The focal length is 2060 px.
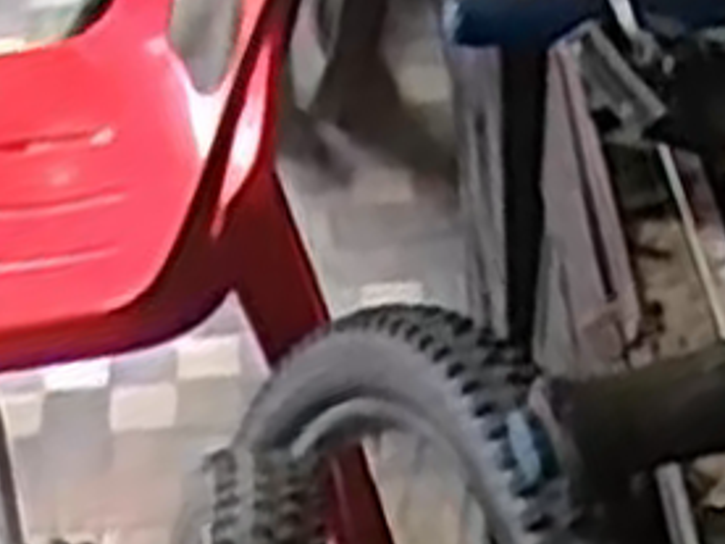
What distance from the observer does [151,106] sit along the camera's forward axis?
1.804 metres

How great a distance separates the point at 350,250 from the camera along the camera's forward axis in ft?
7.078

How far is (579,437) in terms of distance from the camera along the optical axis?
643 millimetres

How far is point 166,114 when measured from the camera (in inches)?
71.43

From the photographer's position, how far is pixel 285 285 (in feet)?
6.552

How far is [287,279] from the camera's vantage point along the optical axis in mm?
1982

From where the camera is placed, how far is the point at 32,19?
2.609 m

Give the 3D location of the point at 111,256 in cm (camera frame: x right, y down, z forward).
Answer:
(-20.8, -1.3, 170.3)

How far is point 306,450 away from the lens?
133.0 cm

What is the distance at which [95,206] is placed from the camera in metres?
1.782
